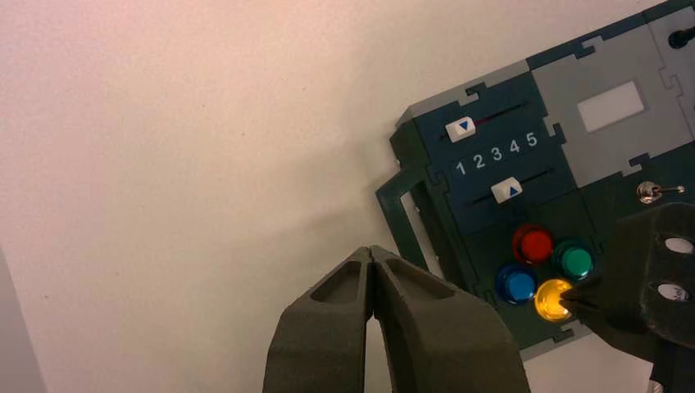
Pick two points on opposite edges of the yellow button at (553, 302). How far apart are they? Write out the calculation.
Physical span ≈ 3.4 cm
Edge pixels: (553, 278), (553, 322)
Span in the image = 322 − 278 = 44 px
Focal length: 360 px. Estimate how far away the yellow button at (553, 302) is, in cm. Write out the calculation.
Depth = focal length × physical span ÷ span in the image = 360 × 3.4 ÷ 44 = 27.8 cm
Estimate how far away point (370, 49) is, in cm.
36.1
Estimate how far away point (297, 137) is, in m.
0.36
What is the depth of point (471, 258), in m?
0.28
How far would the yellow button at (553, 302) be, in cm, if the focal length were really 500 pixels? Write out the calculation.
Depth = focal length × physical span ÷ span in the image = 500 × 3.4 ÷ 44 = 38.6 cm
